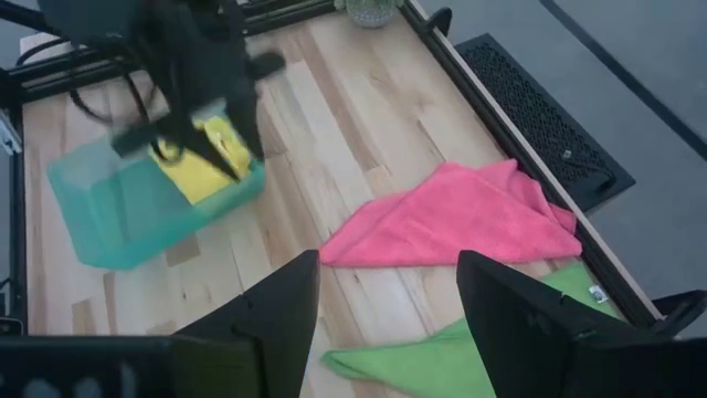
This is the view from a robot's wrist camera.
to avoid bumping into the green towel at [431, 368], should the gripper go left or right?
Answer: left
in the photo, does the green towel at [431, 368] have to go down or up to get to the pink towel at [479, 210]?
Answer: up
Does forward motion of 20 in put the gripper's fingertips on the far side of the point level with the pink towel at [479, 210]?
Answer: yes
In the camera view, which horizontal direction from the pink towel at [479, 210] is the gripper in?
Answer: left
